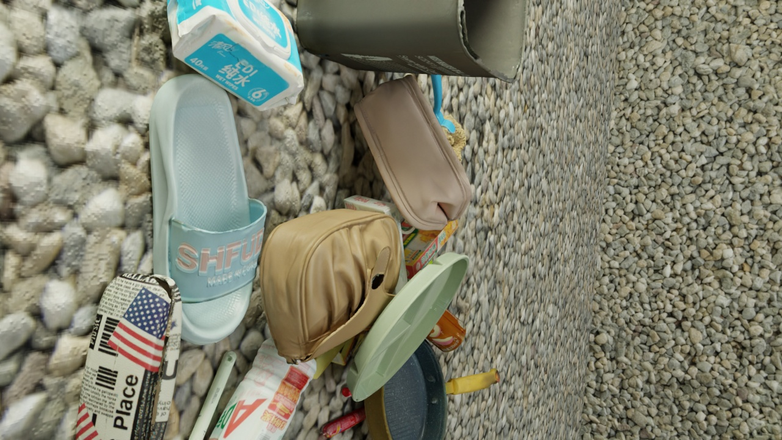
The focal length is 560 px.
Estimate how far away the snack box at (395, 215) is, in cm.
75.1
